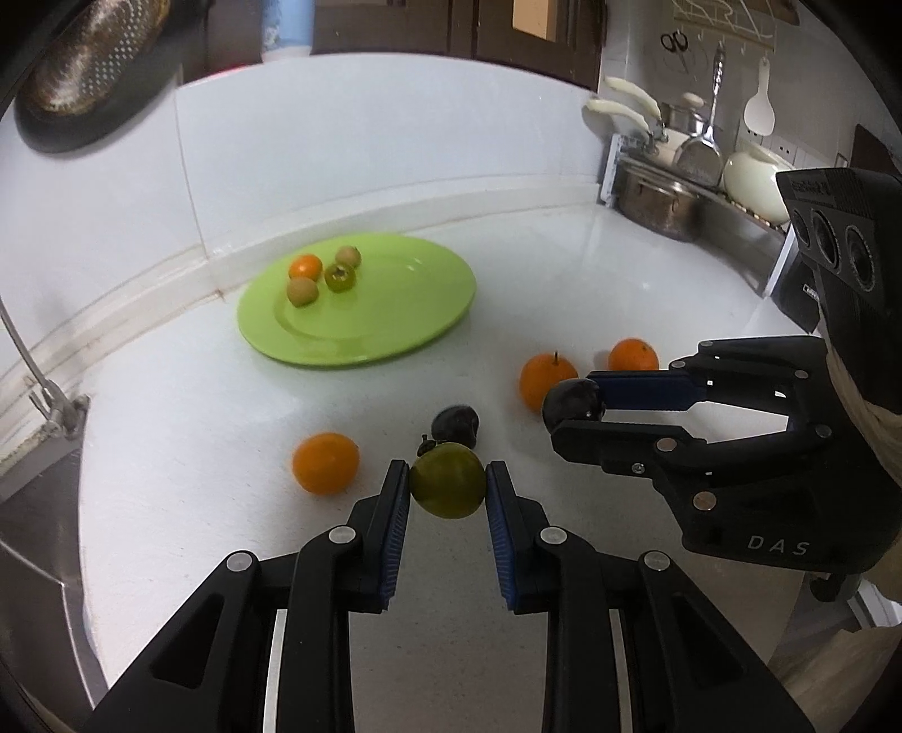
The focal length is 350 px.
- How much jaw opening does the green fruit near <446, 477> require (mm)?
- 26 mm.
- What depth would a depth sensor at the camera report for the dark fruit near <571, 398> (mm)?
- 140 mm.
